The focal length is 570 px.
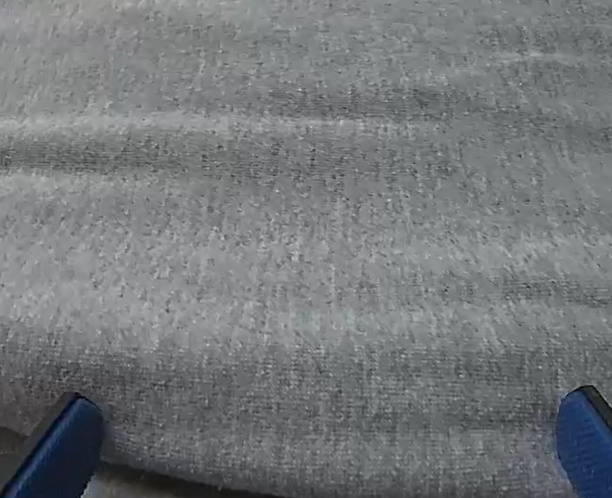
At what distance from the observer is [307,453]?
11.7cm

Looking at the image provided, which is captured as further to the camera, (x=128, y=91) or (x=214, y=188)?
(x=128, y=91)

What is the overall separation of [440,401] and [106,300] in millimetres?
83

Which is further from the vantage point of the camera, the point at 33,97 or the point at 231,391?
the point at 33,97

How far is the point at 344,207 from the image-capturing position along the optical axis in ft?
0.517

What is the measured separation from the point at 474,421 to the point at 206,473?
0.060 metres

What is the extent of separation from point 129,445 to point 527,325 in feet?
0.314

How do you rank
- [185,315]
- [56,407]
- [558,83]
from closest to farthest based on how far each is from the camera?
[56,407], [185,315], [558,83]

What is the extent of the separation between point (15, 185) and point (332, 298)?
106 millimetres

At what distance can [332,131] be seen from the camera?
177 mm

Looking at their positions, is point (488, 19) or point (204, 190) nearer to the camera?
point (204, 190)

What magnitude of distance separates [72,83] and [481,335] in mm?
166

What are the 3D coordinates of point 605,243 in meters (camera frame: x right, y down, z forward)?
(0.083, -0.001, 0.144)

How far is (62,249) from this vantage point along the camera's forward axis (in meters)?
0.148

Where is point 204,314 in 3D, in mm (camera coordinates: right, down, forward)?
(-24, 16, 134)

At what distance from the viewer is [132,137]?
0.177 metres

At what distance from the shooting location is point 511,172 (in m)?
0.162

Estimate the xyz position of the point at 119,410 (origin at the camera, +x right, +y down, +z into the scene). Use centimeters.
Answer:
(-4.3, 3.7, 12.2)

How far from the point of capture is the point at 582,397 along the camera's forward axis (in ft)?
0.333

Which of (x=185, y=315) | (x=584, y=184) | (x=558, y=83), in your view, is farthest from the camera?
(x=558, y=83)

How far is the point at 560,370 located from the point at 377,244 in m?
0.057

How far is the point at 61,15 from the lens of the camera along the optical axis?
220 mm

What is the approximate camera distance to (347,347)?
127 millimetres
